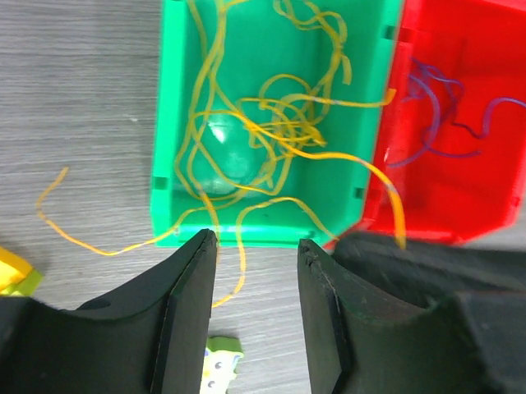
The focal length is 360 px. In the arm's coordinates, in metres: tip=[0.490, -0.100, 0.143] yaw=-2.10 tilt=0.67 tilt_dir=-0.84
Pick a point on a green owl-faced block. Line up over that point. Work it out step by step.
Green owl-faced block: pixel (224, 350)
Going straight down, the gripper lands at: (218, 183)
Error right in the picture ≈ 0.000 m
Error up in the picture ≈ -0.139 m
Picture right, in the arm's axes = (cos(yaw), sin(yaw)) = (cos(-2.10), sin(-2.10)) = (-0.505, -0.863)
Picture up, in the arm's axes = (-sin(yaw), cos(yaw)) = (0.863, -0.505)
Move = error right × picture right + error up × picture up = 0.000 × (-0.505, -0.863) + (-0.139) × (0.863, -0.505) = (-0.120, 0.070) m
Goal = tip + move = (0.490, -0.100) + (-0.120, 0.070) = (0.370, -0.030) m
Length of the move = √((-0.120)² + 0.070²) = 0.139 m
Lined up before the move (within 0.02 m)? 0.139 ≥ 0.02, so no
